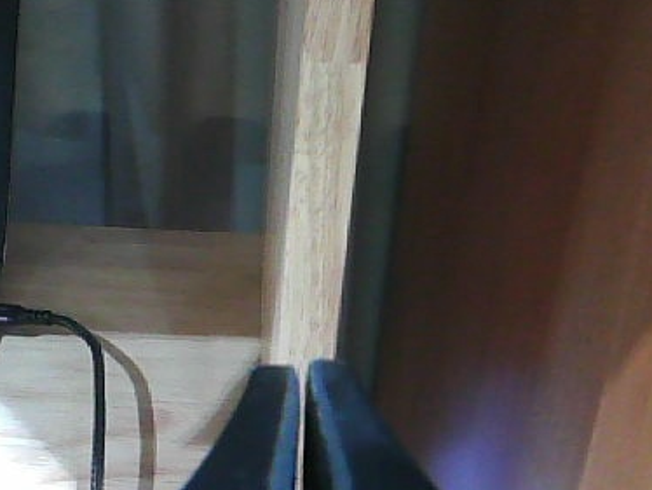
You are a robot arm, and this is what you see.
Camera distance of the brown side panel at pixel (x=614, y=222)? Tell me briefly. Estimated at 36.7 cm.
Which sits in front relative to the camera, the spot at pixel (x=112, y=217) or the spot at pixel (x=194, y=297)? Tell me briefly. the spot at pixel (x=194, y=297)
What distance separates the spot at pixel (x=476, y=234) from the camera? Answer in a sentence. It's roughly 52.7 cm from the lens.
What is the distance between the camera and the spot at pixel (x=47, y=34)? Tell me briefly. Roughly 57.9 cm from the viewpoint.
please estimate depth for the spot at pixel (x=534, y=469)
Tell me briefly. 45.3 cm from the camera.
